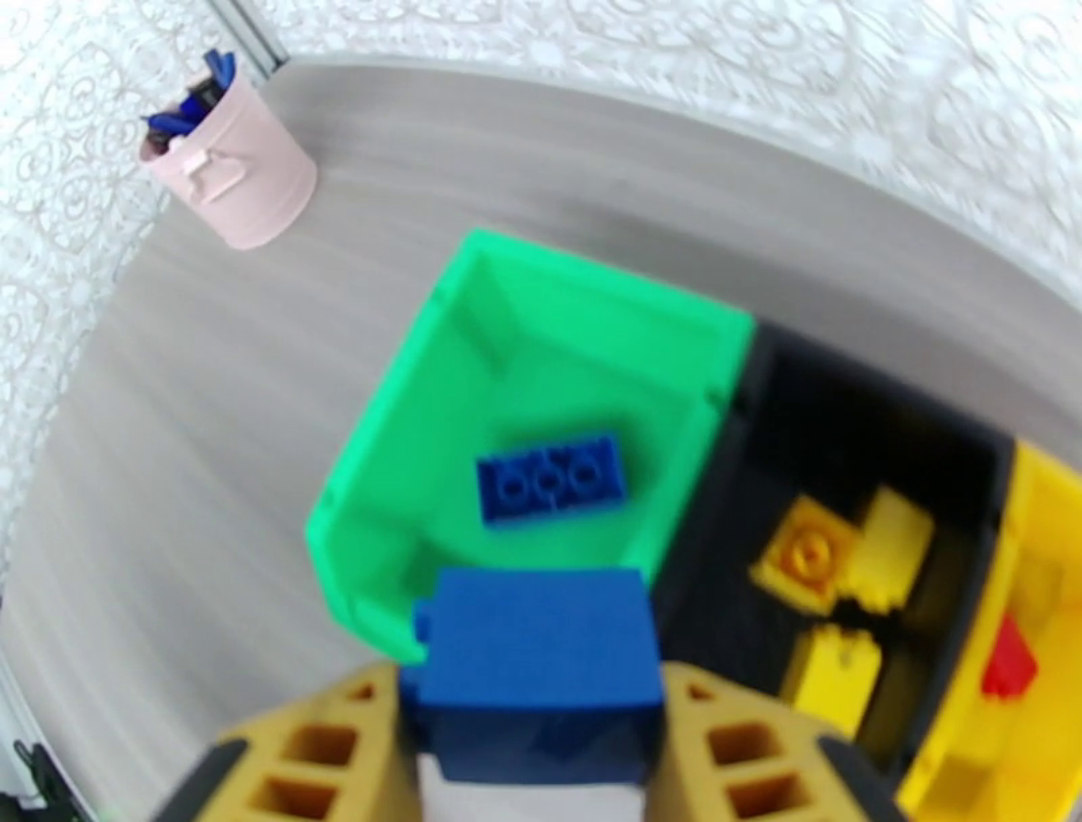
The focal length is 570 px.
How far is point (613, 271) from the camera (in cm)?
20.6
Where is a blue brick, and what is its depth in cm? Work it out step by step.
Position in the image: (568, 477)
Opposite edges: (480, 493), (622, 468)
Apparent span = √((622 - 480)² + (493 - 468)²) = 144 px
Real span ≈ 6.3 cm
Distance from the camera = focal length · real span / apparent span = 570 · 6.3 / 144 = 24.9 cm
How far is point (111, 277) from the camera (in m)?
0.456
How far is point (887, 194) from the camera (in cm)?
27.3
